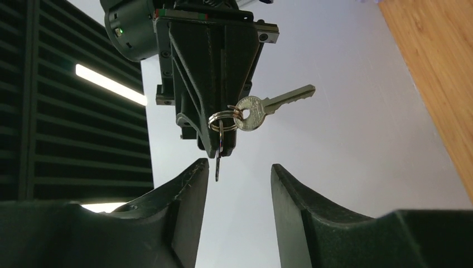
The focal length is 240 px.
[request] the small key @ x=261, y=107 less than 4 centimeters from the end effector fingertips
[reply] No.
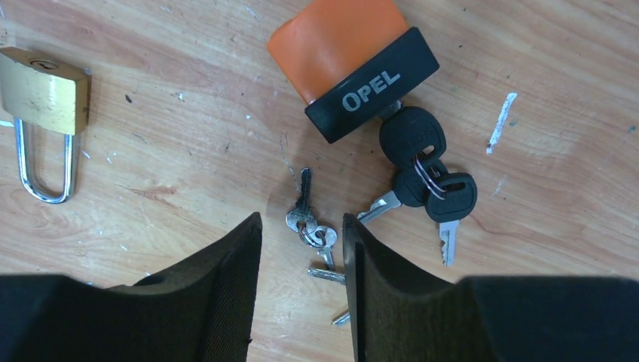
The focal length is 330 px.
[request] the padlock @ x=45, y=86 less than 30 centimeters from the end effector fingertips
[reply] Yes.
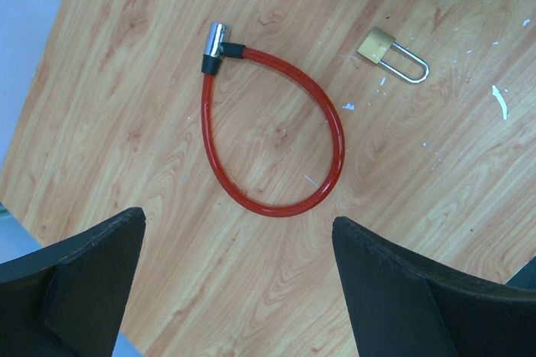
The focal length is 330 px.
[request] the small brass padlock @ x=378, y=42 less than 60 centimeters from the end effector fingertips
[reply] Yes.
